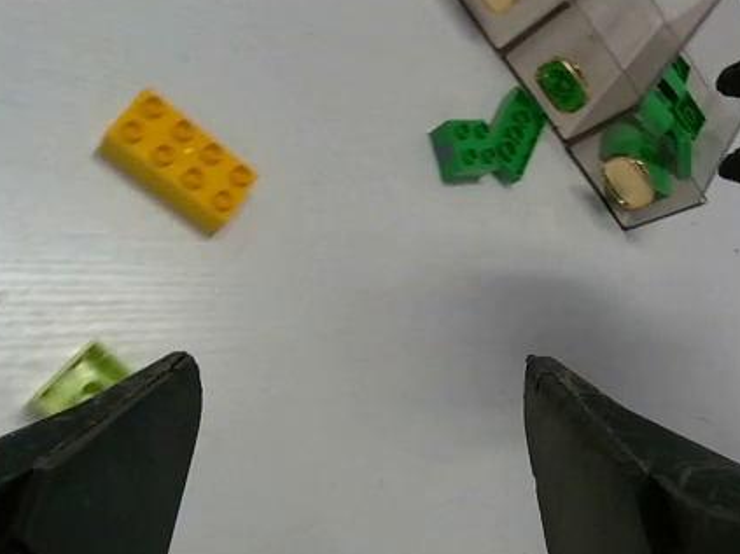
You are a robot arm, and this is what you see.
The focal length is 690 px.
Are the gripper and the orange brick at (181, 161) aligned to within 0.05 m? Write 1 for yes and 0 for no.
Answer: 0
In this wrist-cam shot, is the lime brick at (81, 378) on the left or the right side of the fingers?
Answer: left
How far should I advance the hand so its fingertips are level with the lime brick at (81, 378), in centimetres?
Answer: 5.9 cm
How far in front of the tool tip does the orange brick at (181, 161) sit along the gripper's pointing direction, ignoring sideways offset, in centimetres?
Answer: 15.6 cm
